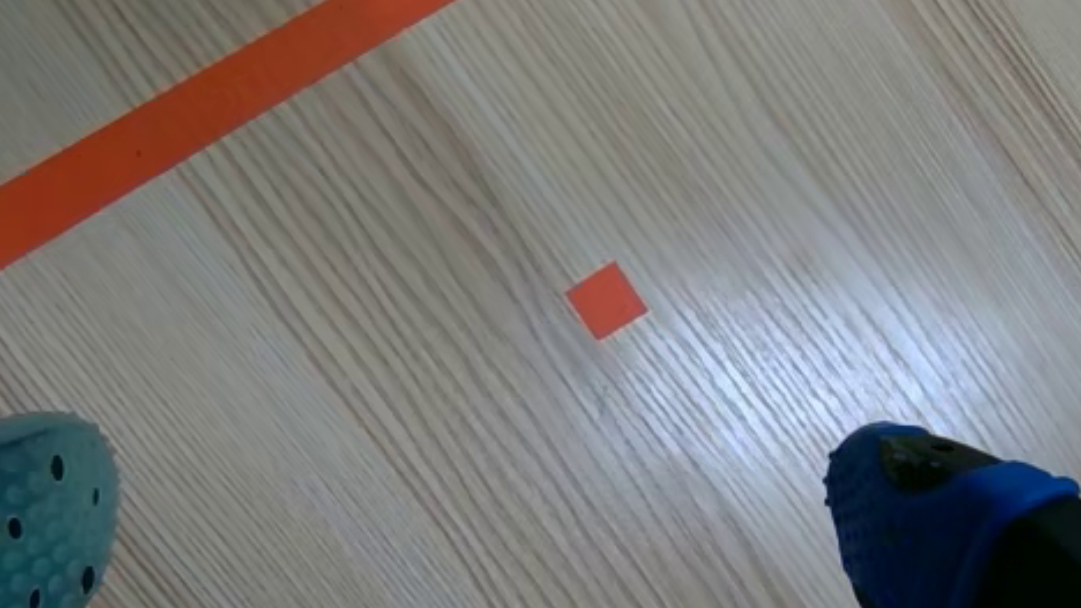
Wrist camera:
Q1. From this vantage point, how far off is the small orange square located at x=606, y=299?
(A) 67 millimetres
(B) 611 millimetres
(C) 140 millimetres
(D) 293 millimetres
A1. D

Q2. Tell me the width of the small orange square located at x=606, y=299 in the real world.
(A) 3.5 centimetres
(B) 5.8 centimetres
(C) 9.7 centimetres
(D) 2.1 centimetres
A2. D

